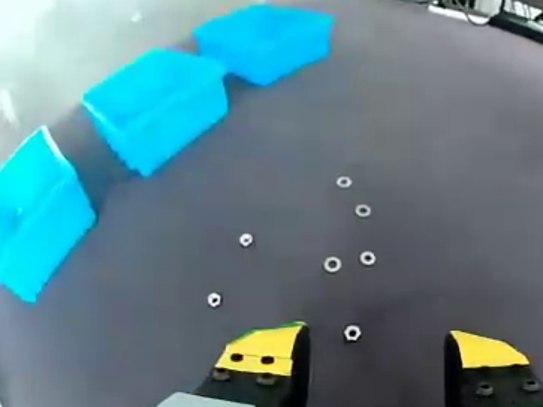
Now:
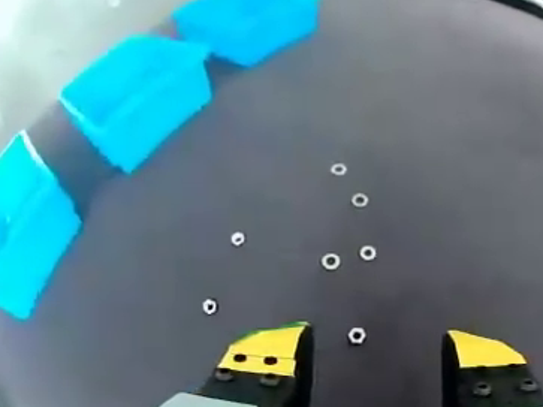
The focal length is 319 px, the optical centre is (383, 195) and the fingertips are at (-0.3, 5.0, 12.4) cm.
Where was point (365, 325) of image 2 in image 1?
[361, 323]
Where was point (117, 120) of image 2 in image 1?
[137, 126]
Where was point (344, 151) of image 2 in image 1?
[350, 166]
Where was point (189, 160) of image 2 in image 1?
[203, 168]
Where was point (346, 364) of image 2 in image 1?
[343, 363]
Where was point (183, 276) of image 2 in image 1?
[190, 274]
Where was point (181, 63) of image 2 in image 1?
[201, 77]
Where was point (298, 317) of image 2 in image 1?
[295, 318]
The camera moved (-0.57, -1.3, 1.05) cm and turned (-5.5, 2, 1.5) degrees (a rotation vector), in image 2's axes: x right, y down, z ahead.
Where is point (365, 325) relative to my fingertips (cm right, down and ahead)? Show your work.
Match in image 1: (361, 323)
Lens distortion: small
Without the rotation = (361, 323) rotated by (5.5, -2, -1.5) degrees = (354, 290)
Disparity in y = 290 - 325 = -35 px
Pixels from centre = 290 - 195 = 95 px
Depth = (focal length * move down - pixels from centre * move ahead) / disparity = (319 * (-1.3) - 95 * 1.05) / (-35) = (-414.7 - 99.75) / (-35) = -514.45 / (-35) = 14.7 cm
Right of the camera: about -0.8 cm
Down from the camera: about 6.4 cm
Offset = (right, down, depth) - fingertips = (-0.8, 6.4, 14.7) - (-0.3, 5.0, 12.4) = (-0.5, 1.4, 2.3) cm
Would the fingertips close on that exact spot? no
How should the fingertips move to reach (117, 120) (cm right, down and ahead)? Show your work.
Match in image 1: (137, 126)
Lens distortion: too large to triangulate
Depth: about 16.5 cm
Right of the camera: about -19.1 cm
Down from the camera: about -5.4 cm
Offset = (right, down, depth) - fingertips = (-19.1, -5.4, 16.5) - (-0.3, 5.0, 12.4) = (-18.8, -10.4, 4.1) cm
Would the fingertips close on that exact spot? no
